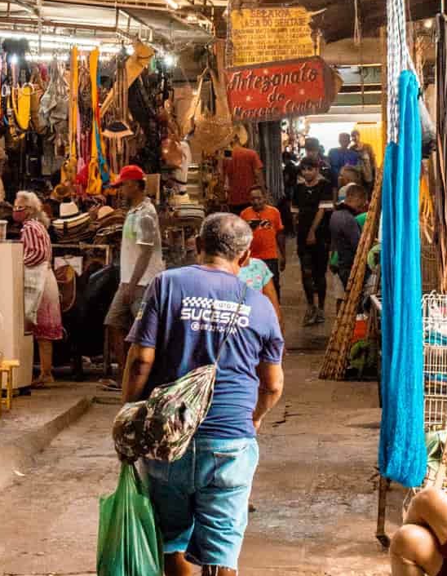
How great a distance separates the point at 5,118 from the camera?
46.5ft

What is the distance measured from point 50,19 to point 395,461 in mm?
10807

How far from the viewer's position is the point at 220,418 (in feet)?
16.1

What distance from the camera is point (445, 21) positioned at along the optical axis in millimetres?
6741

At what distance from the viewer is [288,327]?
16.7 metres

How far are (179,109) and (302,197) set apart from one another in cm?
215

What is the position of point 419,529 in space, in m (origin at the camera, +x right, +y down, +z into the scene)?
(0.82, 1.01, 4.78)

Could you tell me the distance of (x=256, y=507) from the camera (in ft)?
26.1

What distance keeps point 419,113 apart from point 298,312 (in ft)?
37.6

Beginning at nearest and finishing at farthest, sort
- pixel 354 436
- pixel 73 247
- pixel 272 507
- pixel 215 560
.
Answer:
pixel 215 560
pixel 272 507
pixel 354 436
pixel 73 247

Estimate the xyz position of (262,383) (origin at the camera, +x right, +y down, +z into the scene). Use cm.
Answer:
(17, 43, 514)

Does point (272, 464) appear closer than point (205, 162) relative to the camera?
Yes

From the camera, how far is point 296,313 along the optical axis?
1771cm

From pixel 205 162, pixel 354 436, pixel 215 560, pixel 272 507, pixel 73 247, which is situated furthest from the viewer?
pixel 205 162

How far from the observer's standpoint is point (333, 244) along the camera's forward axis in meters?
15.0

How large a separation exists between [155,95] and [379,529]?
919 centimetres

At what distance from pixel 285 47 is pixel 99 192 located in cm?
366

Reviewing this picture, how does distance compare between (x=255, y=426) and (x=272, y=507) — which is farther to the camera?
(x=272, y=507)

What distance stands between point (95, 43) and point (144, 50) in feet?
8.31

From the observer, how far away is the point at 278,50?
11.8 m

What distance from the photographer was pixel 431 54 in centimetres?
1031

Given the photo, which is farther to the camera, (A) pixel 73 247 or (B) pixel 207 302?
(A) pixel 73 247

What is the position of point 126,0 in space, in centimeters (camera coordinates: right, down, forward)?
(-134, -396, 1561)
